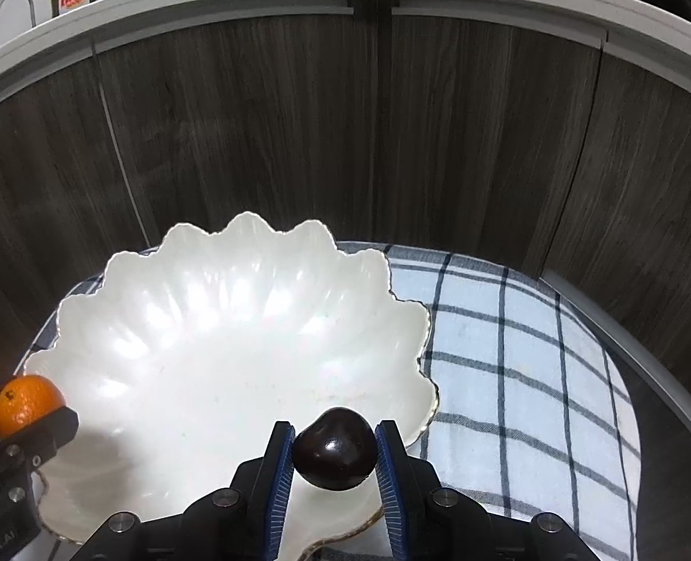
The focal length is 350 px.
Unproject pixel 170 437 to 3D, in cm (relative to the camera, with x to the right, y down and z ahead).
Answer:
(-12.2, 10.5, 20.5)

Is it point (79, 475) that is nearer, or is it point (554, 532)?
point (554, 532)

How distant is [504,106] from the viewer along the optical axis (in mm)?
395

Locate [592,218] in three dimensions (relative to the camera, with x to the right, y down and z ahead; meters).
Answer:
(0.299, -0.088, 0.351)

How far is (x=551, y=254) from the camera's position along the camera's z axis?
424mm

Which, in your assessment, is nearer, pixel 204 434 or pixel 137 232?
pixel 204 434

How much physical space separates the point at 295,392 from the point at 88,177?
41.7 cm

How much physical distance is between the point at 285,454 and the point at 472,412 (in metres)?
0.183

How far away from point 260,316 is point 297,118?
1.271 ft

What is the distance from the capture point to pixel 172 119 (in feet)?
1.372

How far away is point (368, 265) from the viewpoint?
26.0 centimetres

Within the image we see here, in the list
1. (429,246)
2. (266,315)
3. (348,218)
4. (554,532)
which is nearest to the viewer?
(554,532)

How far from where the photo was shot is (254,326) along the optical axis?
0.286 metres

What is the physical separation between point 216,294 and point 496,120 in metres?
0.411

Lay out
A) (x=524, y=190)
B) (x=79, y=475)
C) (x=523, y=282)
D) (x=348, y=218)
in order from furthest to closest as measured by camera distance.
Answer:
(x=348, y=218)
(x=524, y=190)
(x=523, y=282)
(x=79, y=475)

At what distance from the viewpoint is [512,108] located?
0.384m

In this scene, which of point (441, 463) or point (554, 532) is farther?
point (441, 463)

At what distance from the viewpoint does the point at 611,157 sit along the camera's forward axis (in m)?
0.299

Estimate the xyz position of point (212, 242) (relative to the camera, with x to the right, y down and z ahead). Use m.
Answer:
(-0.116, -0.036, 0.294)

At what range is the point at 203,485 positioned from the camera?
18.1 cm

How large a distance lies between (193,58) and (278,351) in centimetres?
41.6

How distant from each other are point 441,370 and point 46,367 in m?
0.304

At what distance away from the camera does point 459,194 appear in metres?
0.529
